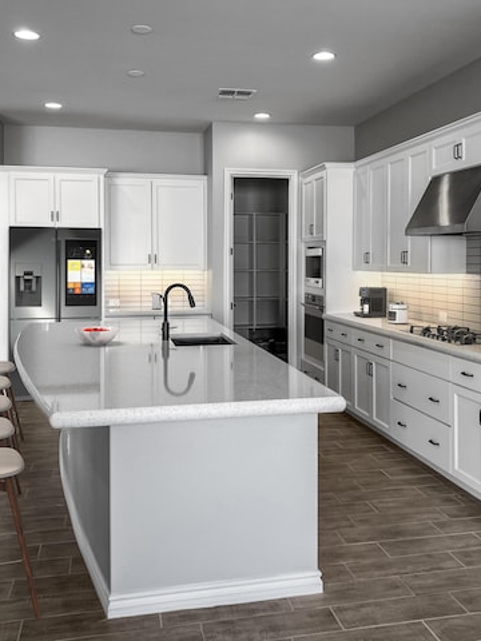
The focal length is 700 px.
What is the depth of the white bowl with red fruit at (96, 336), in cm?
414.8
